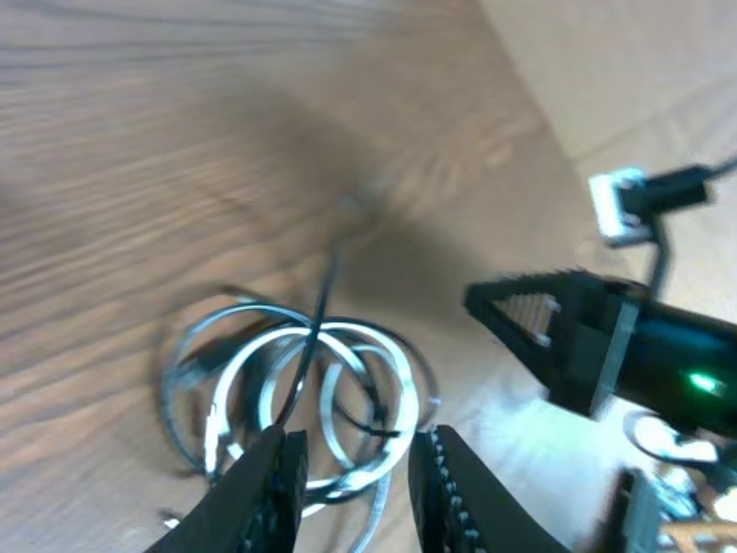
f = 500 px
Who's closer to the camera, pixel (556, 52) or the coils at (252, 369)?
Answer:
coils at (252, 369)
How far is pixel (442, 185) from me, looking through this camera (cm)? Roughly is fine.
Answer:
55
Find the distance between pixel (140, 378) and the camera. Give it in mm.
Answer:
274
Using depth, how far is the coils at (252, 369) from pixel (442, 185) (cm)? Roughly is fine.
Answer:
32
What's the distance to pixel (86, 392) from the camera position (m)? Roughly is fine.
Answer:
0.25
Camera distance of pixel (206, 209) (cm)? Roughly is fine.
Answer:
34
